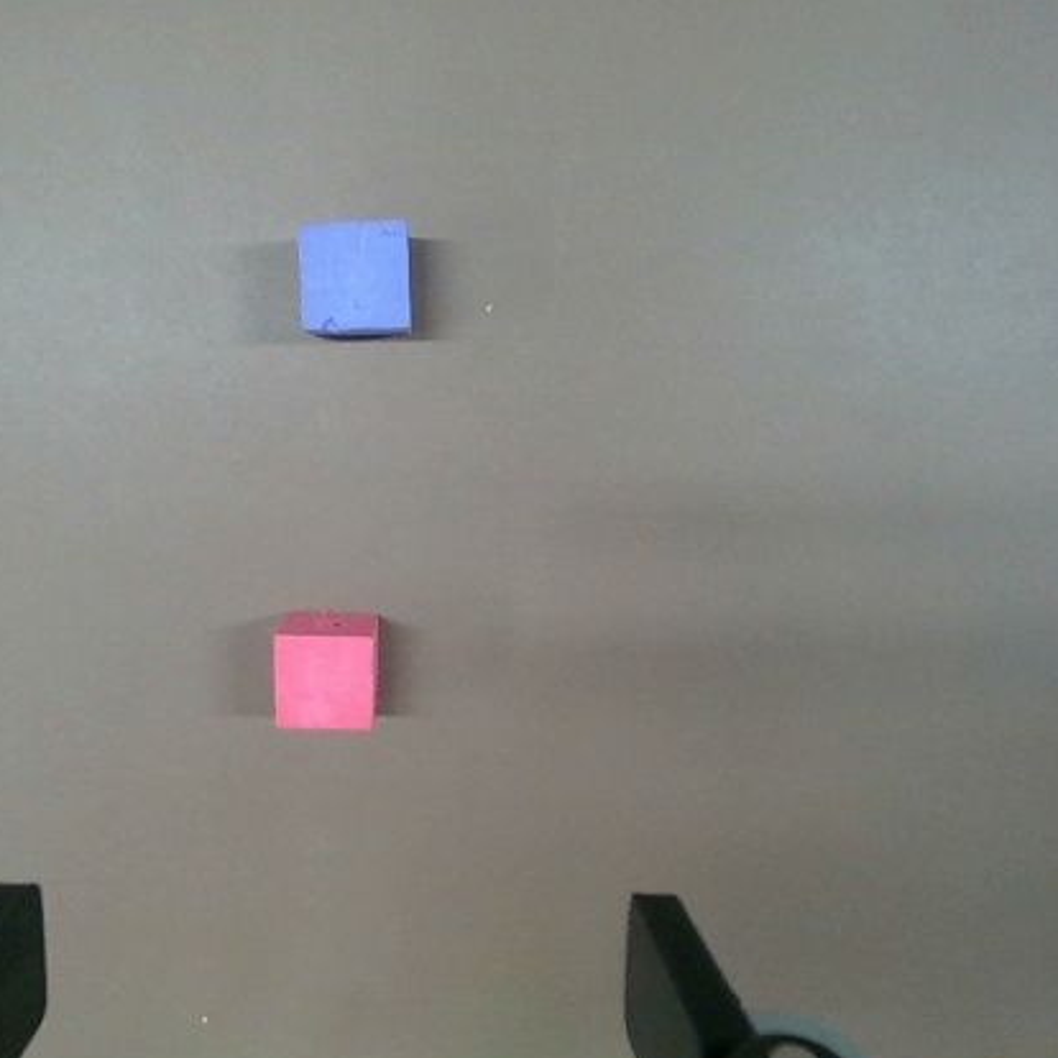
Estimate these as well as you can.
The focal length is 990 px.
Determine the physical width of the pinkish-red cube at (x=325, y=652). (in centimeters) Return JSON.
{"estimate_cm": 6.2}

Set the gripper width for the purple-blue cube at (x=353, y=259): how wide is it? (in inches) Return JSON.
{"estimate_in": 2.4}

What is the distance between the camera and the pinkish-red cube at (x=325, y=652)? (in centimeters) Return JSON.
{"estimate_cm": 59.9}

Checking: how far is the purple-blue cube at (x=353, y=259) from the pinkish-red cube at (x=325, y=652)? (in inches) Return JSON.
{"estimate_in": 9.0}

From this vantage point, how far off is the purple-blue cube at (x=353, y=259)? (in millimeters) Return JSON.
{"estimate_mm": 553}

